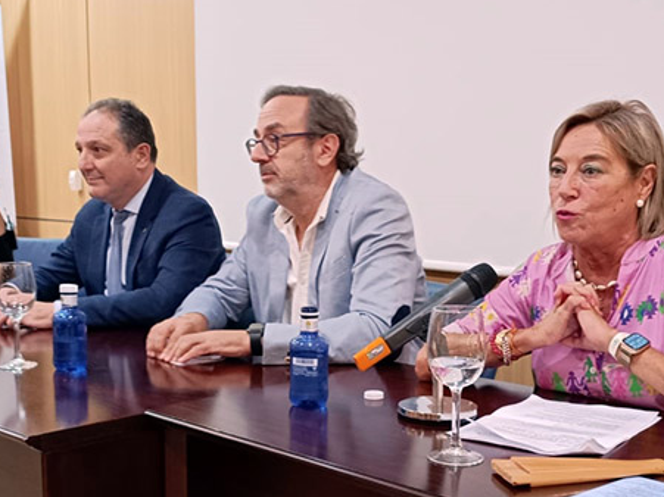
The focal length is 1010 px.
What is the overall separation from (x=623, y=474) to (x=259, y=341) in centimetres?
96

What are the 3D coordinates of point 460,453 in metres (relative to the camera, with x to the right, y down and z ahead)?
(0.17, 0.28, 1.35)

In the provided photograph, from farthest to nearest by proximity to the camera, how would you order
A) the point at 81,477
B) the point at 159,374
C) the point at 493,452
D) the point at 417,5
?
1. the point at 417,5
2. the point at 159,374
3. the point at 81,477
4. the point at 493,452

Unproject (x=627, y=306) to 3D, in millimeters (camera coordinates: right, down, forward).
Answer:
(527, 104, 1786)

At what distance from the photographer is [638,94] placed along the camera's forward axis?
9.25ft

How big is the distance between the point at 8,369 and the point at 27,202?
141 inches

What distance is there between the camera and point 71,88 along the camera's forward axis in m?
5.06

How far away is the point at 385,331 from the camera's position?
6.89ft

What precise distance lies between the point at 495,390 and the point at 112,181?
1451 millimetres

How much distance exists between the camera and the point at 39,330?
8.16 ft

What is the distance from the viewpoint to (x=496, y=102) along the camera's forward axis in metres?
3.15

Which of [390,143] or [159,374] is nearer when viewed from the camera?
[159,374]

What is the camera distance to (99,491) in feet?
5.46

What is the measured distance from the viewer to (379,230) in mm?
2235

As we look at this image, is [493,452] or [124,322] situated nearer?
[493,452]

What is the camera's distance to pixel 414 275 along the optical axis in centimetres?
223

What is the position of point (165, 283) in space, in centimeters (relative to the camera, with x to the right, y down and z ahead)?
(-44, 9, 267)

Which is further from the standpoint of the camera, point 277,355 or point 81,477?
point 277,355

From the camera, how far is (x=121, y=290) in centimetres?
291

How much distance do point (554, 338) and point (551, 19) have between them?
151 cm

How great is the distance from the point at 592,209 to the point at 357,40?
1949 millimetres

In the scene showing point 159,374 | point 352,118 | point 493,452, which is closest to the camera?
point 493,452

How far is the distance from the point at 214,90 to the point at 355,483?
304 cm
